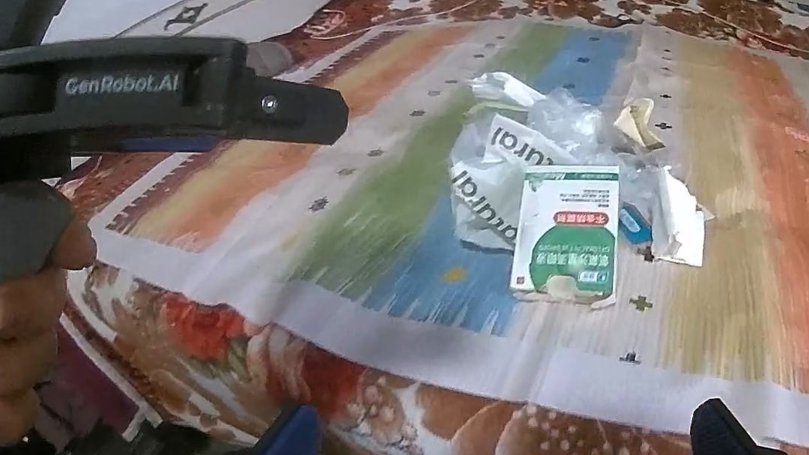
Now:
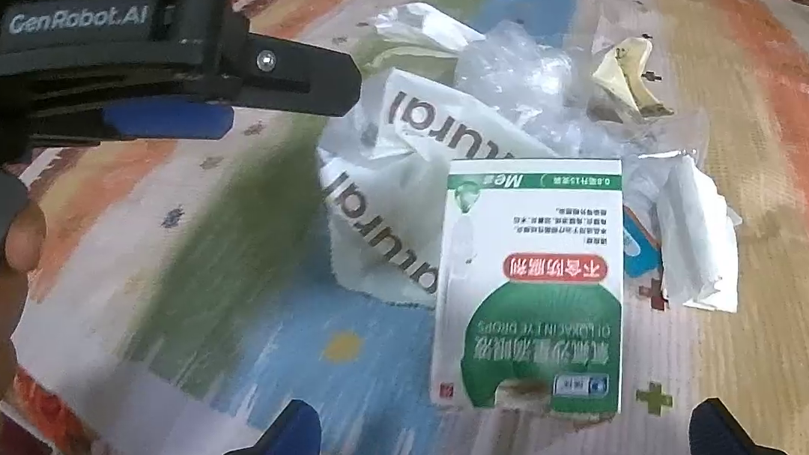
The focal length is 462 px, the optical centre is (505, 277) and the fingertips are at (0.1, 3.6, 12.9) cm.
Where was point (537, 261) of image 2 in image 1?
[571, 215]
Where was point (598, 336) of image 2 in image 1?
[603, 252]
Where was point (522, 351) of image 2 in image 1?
[562, 259]
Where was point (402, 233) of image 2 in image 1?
[496, 207]
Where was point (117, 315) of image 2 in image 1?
[278, 258]
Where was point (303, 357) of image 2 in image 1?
[428, 278]
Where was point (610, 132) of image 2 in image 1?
[625, 159]
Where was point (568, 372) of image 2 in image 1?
[586, 270]
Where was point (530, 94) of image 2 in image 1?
[574, 134]
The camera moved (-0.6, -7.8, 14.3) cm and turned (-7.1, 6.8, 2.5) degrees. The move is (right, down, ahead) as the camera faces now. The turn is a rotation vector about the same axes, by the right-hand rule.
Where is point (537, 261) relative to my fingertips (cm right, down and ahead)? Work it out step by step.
Match in image 1: (571, 215)
Lens distortion: small
With the camera's turn undone = (571, 215) rotated by (7.1, -6.8, -2.5) degrees = (513, 155)
Disparity in y = 155 - 261 = -106 px
Pixels from centre = 155 - 277 = -122 px
Depth = (focal length × move down - pixels from centre × move ahead) / disparity = (462 × (-7.8) - (-122) × 14.3) / (-106) = (-3603.6 - (-1744.6)) / (-106) = -1859 / (-106) = 17.5 cm
Right of the camera = (x - centre x) × depth / focal length = (537 - 505) × 17.5 / 462 = 1.2 cm
Down from the camera = (y - centre y) × depth / focal length = (261 - 277) × 17.5 / 462 = -0.6 cm
Offset = (right, down, depth) - fingertips = (1.2, -0.6, 17.5) - (0.1, 3.6, 12.9) = (1.1, -4.2, 4.6) cm
Between the fingers? no
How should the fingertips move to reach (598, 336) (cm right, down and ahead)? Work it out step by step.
Match in image 1: (603, 252)
Lens distortion: small
With the camera's turn undone = (603, 252) rotated by (7.1, -6.8, -2.5) degrees = (545, 192)
Disparity in y = 192 - 336 = -144 px
Pixels from centre = 192 - 277 = -85 px
Depth = (focal length × move down - pixels from centre × move ahead) / disparity = (462 × (-7.8) - (-85) × 14.3) / (-144) = (-3603.6 - (-1215.5)) / (-144) = -2388.1 / (-144) = 16.6 cm
Right of the camera = (x - centre x) × depth / focal length = (598 - 505) × 16.6 / 462 = 3.3 cm
Down from the camera = (y - centre y) × depth / focal length = (336 - 277) × 16.6 / 462 = 2.1 cm
Offset = (right, down, depth) - fingertips = (3.3, 2.1, 16.6) - (0.1, 3.6, 12.9) = (3.2, -1.5, 3.7) cm
Between the fingers? no
